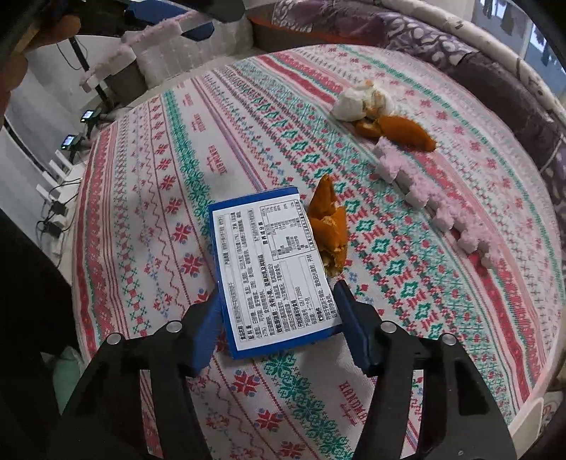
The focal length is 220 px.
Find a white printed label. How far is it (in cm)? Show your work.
Location: (278, 294)
Endpoints: (222, 283), (320, 258)
Span in pixels = √((320 − 222)² + (283 − 258)²) = 101 px
Real span ≈ 5.3 cm
Distance from the camera = focal length × real span ÷ span in pixels = 220 × 5.3 ÷ 101 = 11.5 cm
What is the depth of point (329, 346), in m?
0.113
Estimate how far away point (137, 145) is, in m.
0.205
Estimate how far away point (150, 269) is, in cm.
14.0
